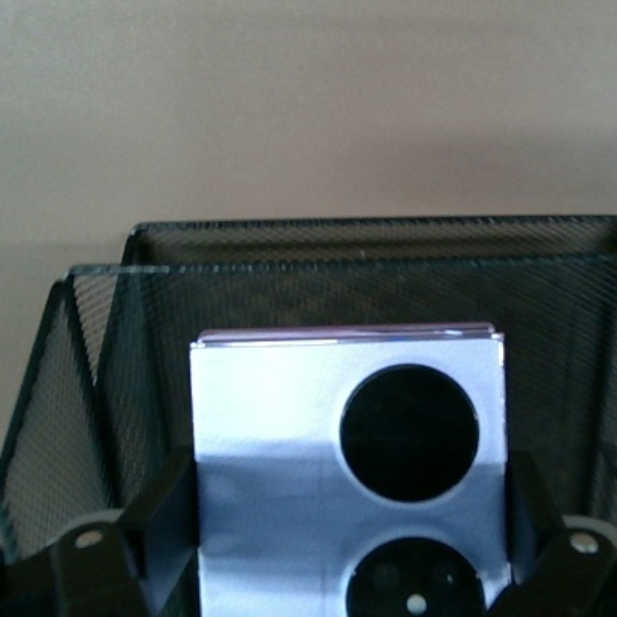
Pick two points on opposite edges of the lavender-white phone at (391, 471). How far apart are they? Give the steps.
Physical size ≈ 7.5 cm
Edges: (199, 478), (507, 468)
Size in pixels = √((507 − 199)² + (478 − 468)²) = 308 px
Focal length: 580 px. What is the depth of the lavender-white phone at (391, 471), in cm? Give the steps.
Distance = focal length × physical size ÷ size in pixels = 580 × 7.5 ÷ 308 = 14.1 cm
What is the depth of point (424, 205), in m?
0.283
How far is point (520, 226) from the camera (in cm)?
28.7
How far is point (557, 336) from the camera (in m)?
0.306
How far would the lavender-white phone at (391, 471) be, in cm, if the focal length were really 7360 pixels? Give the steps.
Distance = focal length × physical size ÷ size in pixels = 7360 × 7.5 ÷ 308 = 179.2 cm
